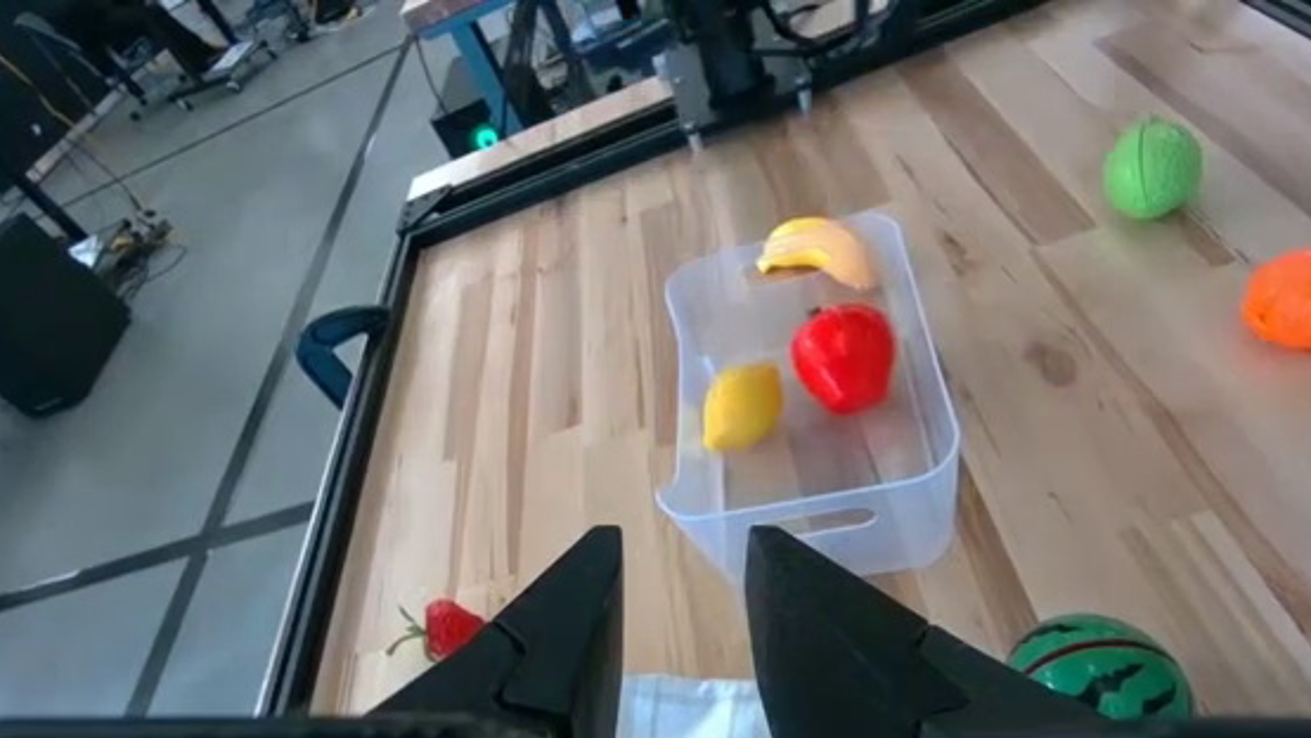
dist the red fruit at column 845, row 339 to the small yellow fruit at column 746, row 400? In centimeters, please.

6.9

Please check if the red fruit at column 845, row 339's width goes beyond 10 centimetres.

no

From this photo, how wide is the small yellow fruit at column 746, row 400? In centimeters, please.

4.8

What's the depth to the small yellow fruit at column 746, row 400? In centimeters, please.

46.8

